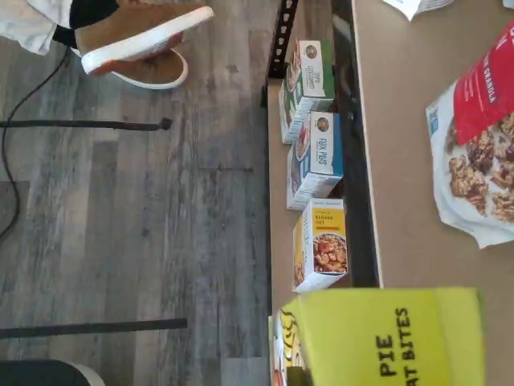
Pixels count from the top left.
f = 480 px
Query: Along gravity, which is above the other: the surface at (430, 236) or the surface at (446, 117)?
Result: surface at (446, 117)
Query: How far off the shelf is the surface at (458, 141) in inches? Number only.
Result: 1.8
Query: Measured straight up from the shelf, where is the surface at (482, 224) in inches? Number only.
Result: 1.0
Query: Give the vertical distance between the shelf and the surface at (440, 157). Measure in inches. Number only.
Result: 0.9
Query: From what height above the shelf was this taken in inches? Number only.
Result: 12.9
